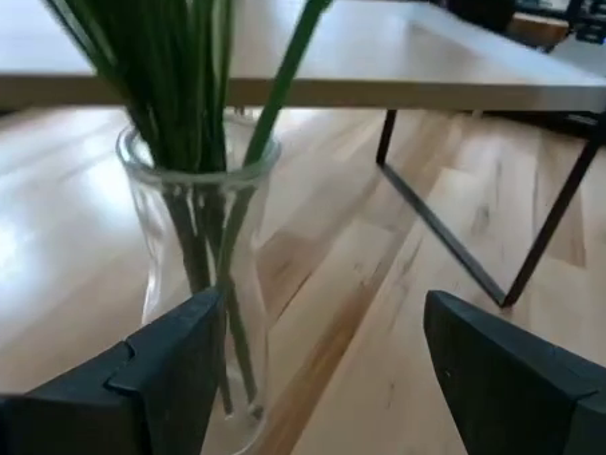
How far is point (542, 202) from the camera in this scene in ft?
1.36

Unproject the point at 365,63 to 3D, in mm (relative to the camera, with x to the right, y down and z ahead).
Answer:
(28, -73, 195)

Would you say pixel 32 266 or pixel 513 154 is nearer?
pixel 32 266

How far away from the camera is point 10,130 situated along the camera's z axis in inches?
16.15

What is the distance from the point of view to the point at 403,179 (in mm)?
422

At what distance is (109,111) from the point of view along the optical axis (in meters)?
0.47

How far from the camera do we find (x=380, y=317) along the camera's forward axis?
0.909 ft

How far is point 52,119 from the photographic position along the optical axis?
1.440 ft

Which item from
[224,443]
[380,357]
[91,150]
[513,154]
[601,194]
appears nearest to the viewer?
[224,443]

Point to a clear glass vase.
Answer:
[197, 246]

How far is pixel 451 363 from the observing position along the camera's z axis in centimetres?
9.3

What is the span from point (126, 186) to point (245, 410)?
0.760ft

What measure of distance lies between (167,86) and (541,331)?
276 millimetres

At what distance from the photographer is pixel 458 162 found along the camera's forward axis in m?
0.47

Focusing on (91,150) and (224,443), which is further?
(91,150)

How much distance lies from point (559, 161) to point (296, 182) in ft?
1.05

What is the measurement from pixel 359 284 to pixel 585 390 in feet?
0.79

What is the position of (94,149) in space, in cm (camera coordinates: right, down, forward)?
(-19.6, -7.3, 40.1)
